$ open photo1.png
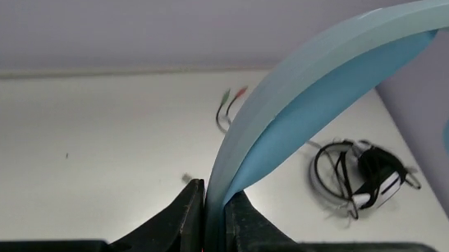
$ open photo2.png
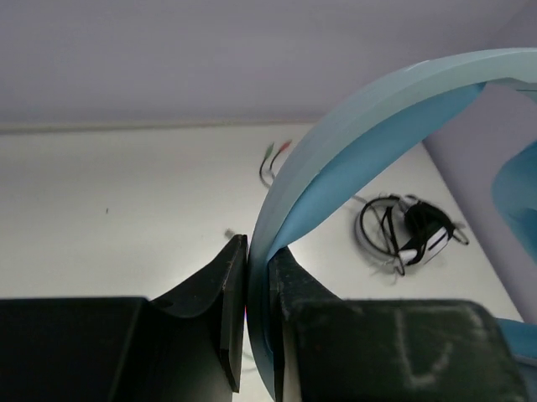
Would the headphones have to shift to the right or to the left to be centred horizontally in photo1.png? left
